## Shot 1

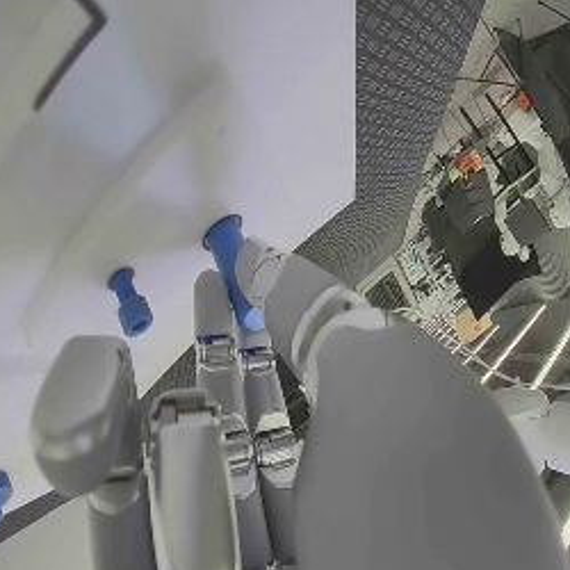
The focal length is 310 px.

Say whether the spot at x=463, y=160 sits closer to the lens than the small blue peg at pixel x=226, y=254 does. no
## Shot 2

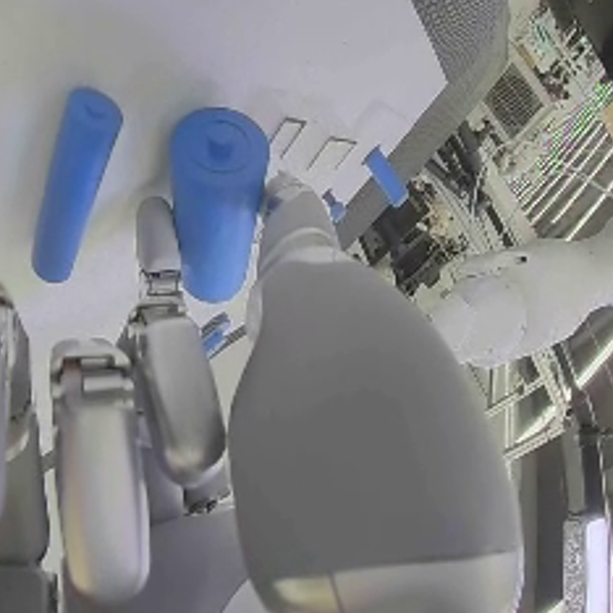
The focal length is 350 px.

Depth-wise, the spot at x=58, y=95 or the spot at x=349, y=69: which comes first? the spot at x=58, y=95
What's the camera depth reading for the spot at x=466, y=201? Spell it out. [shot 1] one hundred fifty centimetres
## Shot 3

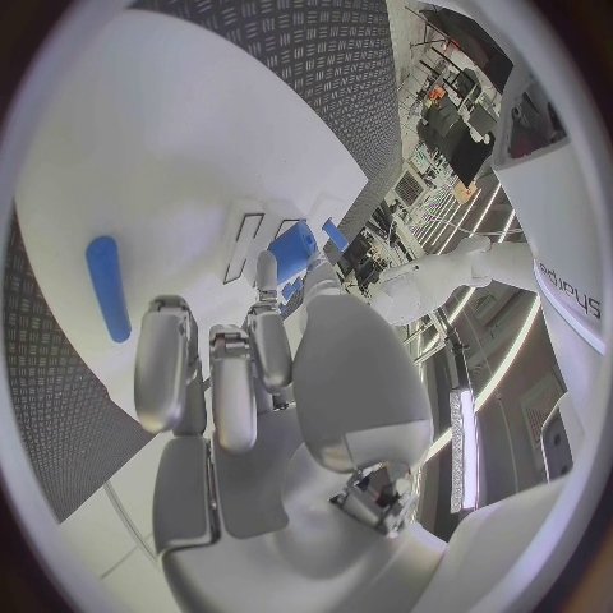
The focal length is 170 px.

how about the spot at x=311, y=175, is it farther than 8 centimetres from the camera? yes
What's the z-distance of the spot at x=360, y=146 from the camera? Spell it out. eighteen centimetres
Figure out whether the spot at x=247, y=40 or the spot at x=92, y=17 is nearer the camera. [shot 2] the spot at x=92, y=17
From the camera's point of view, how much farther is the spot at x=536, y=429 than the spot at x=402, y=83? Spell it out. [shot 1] seventeen centimetres
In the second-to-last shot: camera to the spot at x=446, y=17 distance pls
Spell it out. twenty-one centimetres
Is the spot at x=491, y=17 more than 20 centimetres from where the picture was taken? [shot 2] yes
